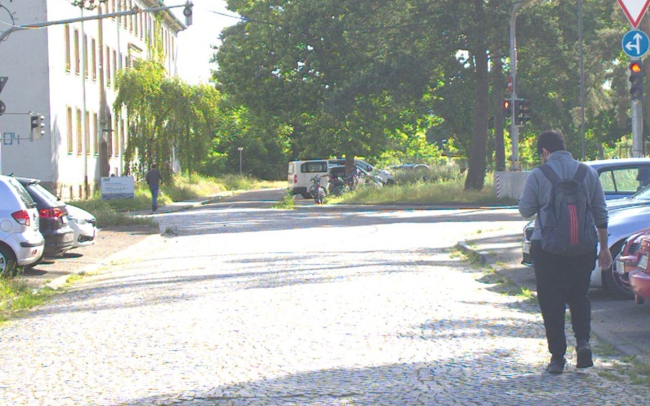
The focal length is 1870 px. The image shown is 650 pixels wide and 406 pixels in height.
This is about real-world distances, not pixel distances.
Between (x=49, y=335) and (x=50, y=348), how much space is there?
1.32 metres

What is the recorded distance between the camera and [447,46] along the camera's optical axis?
68383 millimetres

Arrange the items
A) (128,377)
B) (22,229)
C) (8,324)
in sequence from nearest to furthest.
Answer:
(128,377), (8,324), (22,229)

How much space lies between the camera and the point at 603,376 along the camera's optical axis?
1353 centimetres

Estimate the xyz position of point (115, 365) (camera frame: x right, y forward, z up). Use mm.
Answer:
(-1585, 14183, -1223)

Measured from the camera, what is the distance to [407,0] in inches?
2737

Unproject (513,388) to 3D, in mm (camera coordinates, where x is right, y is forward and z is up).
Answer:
(1271, 12595, -1239)

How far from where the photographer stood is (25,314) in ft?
66.8

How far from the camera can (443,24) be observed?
65211mm

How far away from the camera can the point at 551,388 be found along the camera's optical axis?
12426 millimetres

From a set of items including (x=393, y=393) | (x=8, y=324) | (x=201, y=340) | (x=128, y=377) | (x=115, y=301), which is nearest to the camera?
(x=393, y=393)

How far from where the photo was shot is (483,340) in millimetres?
15919

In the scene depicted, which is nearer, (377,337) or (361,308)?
(377,337)

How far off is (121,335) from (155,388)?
4.10m

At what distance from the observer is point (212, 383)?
12.7 m

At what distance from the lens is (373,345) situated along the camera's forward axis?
15.3 meters

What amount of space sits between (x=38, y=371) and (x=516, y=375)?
355 cm

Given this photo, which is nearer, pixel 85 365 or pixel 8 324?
pixel 85 365

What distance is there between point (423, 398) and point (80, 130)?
66.0 m

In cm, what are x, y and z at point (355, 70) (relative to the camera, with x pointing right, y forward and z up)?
(132, 7954, 562)

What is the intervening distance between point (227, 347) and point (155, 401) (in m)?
3.28

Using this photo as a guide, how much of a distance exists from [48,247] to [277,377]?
1216 cm

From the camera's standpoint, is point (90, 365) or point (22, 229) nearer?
point (90, 365)
